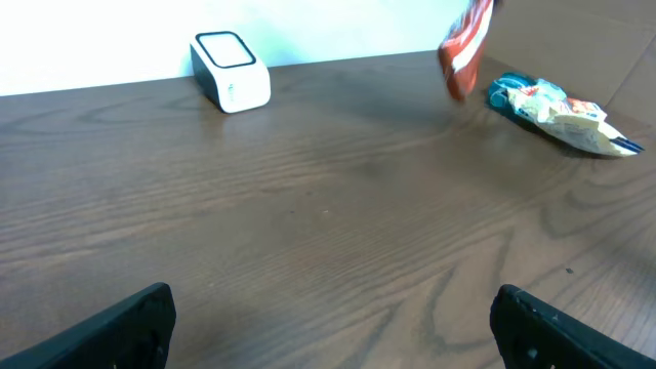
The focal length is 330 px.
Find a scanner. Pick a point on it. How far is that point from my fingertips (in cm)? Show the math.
Where the fingertips would meet: pixel (327, 302), depth ≈ 9.5 cm
Scanner: pixel (231, 71), depth ≈ 48.7 cm
Forward = object depth - fingertip depth = 48.7 - 9.5 = 39.2 cm
Right of the fingertips ≈ -14.5 cm
Down from the fingertips ≈ -20.1 cm
Distance = √(forward² + right² + down²) = √(39.2² + (-14.5)² + (-20.1)²) = 46.4 cm
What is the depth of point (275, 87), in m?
0.61
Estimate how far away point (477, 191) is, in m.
0.45
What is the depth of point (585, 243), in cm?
40.5
